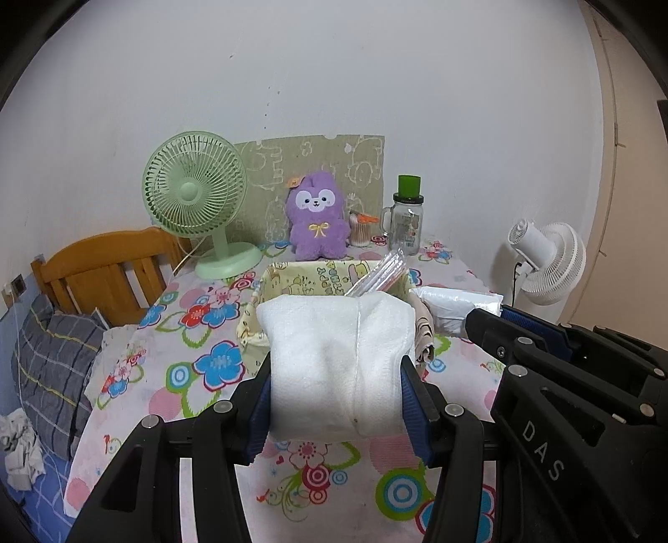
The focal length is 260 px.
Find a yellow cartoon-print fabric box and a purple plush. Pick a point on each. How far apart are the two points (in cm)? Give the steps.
Yellow cartoon-print fabric box: at (323, 277), depth ~ 36.2 cm
Purple plush: at (314, 206), depth ~ 55.4 cm
Offset across the image ~ 17.5 cm
Depth offset = 55.4 - 36.2 = 19.2 cm
Straight-line distance = sqrt(offset across the image**2 + depth offset**2) = sqrt(17.5**2 + 19.2**2) = 26.0 cm
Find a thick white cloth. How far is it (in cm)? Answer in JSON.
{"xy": [337, 349], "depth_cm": 10.6}
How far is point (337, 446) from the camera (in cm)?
22.9
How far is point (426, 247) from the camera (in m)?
0.639
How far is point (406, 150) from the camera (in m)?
0.591
